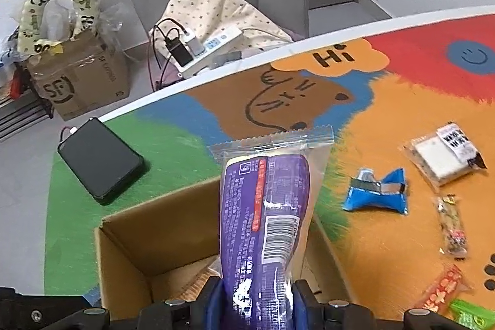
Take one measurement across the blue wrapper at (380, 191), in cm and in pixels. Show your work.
Actual size ≈ 5.7 cm
Edge pixels: (347, 191), (406, 191)
Size in the image = 406 − 347 = 59 px
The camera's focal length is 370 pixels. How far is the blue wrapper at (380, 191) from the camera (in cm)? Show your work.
Depth = focal length × actual size / size in the image = 370 × 5.7 / 59 = 35.7 cm
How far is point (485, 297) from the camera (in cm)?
27.6
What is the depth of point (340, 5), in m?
1.909
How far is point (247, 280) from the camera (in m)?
0.130
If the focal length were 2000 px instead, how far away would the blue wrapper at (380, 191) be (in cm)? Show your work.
Depth = focal length × actual size / size in the image = 2000 × 5.7 / 59 = 193.2 cm
